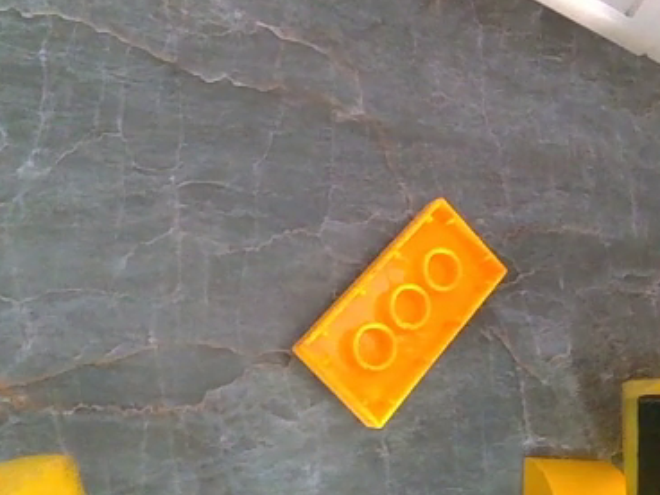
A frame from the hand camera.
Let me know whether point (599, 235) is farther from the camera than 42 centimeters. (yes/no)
No
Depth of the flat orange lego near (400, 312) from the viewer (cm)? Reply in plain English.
The flat orange lego near (400, 312) has a depth from the camera of 20 centimeters.
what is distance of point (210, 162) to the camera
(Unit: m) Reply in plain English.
Point (210, 162) has a depth from the camera of 0.21 meters.
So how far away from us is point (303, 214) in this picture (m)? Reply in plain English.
The estimated depth of point (303, 214) from the camera is 0.21 meters.
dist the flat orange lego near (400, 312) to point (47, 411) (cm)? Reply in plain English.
The actual distance between the flat orange lego near (400, 312) and point (47, 411) is close to 9 centimeters.
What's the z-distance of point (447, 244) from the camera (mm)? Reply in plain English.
In camera coordinates, point (447, 244) has a depth of 213 millimeters.
